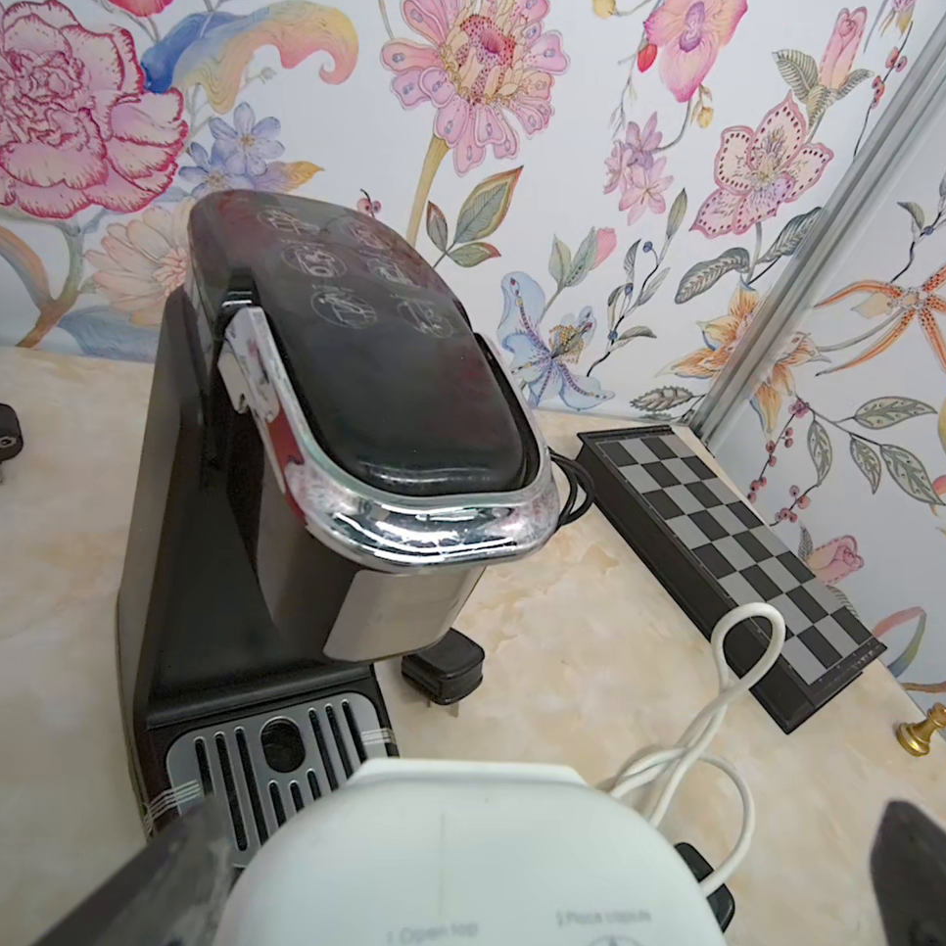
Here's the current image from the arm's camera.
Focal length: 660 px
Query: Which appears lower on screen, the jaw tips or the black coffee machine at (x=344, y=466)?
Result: the jaw tips
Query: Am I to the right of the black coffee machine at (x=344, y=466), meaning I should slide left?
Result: yes
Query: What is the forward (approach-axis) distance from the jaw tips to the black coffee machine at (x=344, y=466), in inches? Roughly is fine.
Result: 4
